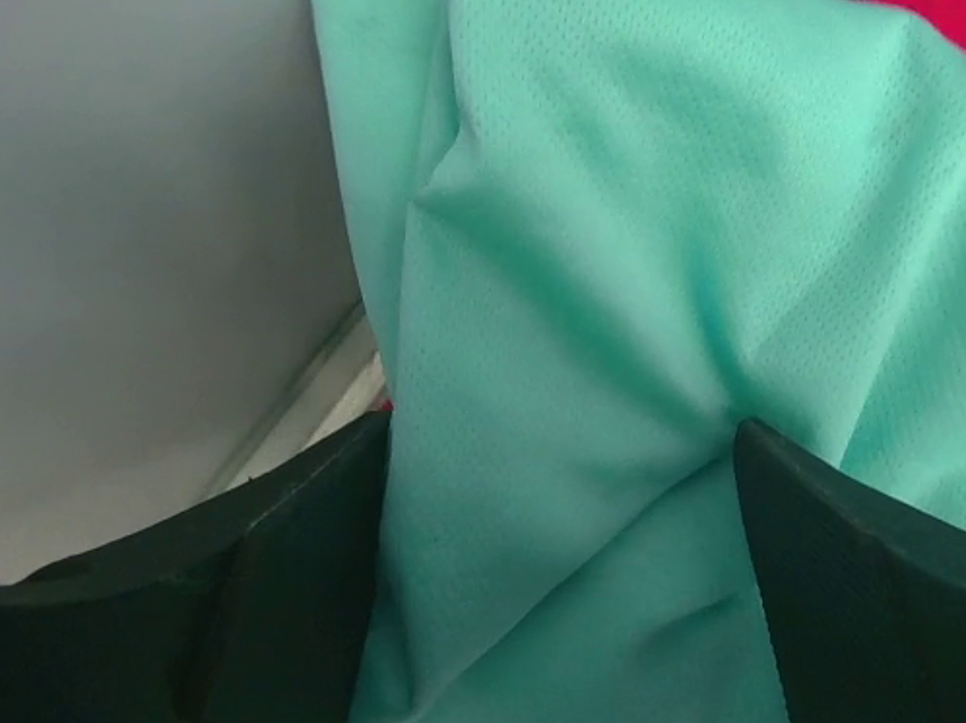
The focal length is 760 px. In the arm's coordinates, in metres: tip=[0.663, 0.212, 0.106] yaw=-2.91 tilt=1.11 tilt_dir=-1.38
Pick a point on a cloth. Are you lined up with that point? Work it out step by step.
Cloth: pixel (668, 196)
Going straight down, the gripper lands at: (561, 432)
Error right in the image: about 0.016 m
Error up in the image: about 0.036 m
Image right, in the arm's axes = (cos(yaw), sin(yaw)) = (cos(-2.91), sin(-2.91)) = (-0.973, -0.230)
Image up, in the arm's axes = (-sin(yaw), cos(yaw)) = (0.230, -0.973)
Move = error right * image right + error up * image up = 0.016 * (-0.973, -0.230) + 0.036 * (0.230, -0.973) = (-0.007, -0.039) m
New position = tip + move = (0.663, 0.212) + (-0.007, -0.039) = (0.656, 0.173) m
Length of the move = sqrt((-0.007)^2 + (-0.039)^2) = 0.040 m
Lined up (within 0.02 m)? 0.040 >= 0.02, so no
